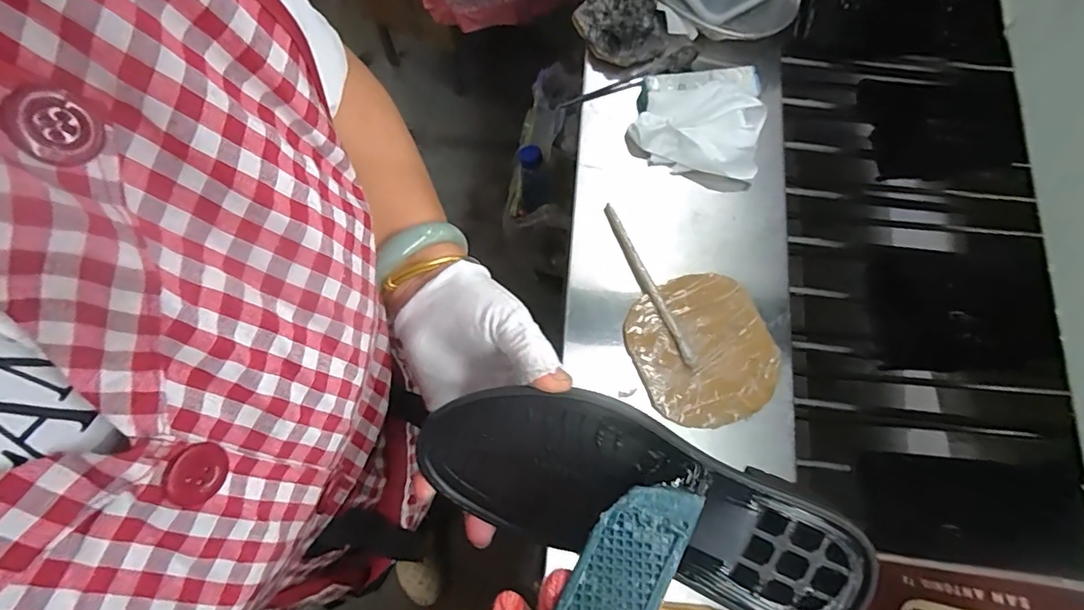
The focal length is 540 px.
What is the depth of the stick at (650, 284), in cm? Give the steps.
Edges: (604, 206), (692, 368)
Real size ≈ 19.6 cm
Size in the image = √((692 − 604)² + (368 − 206)²) = 184 px
Depth = focal length × real size / size in the image = 540 × 19.6 / 184 = 57.5 cm
